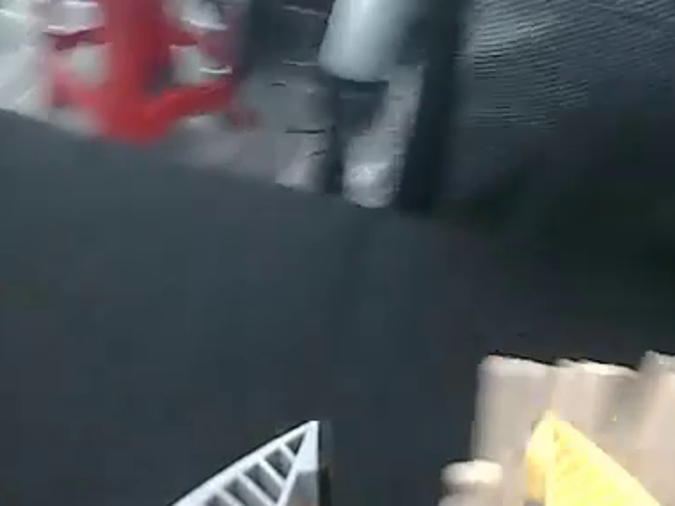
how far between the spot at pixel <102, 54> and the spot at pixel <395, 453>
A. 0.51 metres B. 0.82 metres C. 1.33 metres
C

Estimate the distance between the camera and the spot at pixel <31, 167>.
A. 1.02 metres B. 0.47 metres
B

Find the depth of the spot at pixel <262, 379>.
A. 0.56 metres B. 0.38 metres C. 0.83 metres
B

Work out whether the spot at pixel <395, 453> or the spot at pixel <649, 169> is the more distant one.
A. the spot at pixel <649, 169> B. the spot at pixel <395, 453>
A

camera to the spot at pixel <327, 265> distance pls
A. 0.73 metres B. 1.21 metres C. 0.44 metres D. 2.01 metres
C

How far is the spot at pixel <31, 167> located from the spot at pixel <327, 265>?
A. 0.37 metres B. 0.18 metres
B

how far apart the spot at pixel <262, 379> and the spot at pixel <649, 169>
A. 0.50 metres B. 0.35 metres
B

